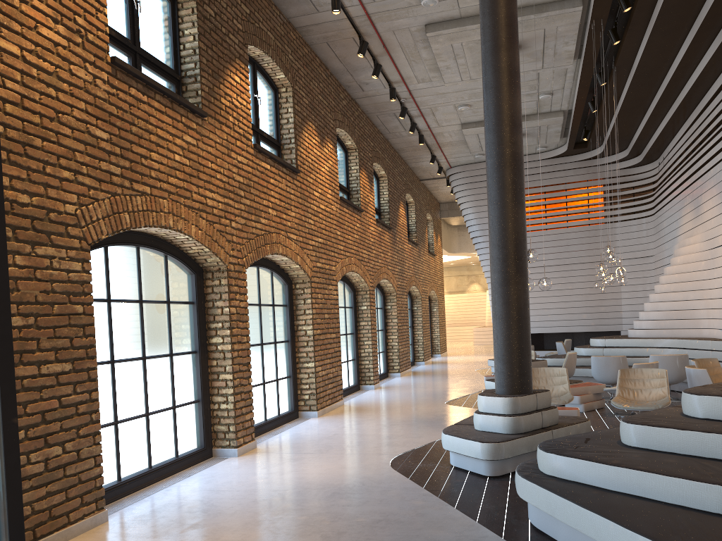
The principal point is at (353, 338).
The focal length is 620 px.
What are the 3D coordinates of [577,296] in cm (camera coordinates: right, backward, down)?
(645, -1796, -120)

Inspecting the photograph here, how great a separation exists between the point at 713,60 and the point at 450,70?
4.24 meters

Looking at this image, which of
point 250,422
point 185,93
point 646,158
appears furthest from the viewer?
point 646,158

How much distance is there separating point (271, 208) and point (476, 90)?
6462 millimetres

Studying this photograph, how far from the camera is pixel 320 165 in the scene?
35.1 ft

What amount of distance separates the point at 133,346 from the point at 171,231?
1.20m

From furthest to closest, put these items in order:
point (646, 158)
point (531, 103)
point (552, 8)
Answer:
1. point (646, 158)
2. point (531, 103)
3. point (552, 8)

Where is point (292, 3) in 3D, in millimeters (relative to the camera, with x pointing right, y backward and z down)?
(-887, -8967, -4820)

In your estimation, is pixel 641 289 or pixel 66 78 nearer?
pixel 66 78

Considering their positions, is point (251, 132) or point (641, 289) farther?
point (641, 289)

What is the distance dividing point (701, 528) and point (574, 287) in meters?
15.7

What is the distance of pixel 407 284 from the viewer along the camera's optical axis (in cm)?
1782

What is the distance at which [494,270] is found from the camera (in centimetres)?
630

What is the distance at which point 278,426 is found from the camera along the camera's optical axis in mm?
9292

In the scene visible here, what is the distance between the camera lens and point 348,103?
1255cm

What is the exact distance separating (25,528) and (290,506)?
1963 mm

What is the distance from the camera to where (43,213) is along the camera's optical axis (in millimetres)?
4496

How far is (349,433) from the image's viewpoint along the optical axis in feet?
27.7

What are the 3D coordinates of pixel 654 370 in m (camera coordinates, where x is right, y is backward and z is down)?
(3.75, -7.74, 0.41)

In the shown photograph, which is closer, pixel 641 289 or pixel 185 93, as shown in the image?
pixel 185 93

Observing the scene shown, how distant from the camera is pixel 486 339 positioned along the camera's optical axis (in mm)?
31443

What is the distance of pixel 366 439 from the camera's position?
7986 millimetres

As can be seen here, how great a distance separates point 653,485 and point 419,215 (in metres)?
17.5
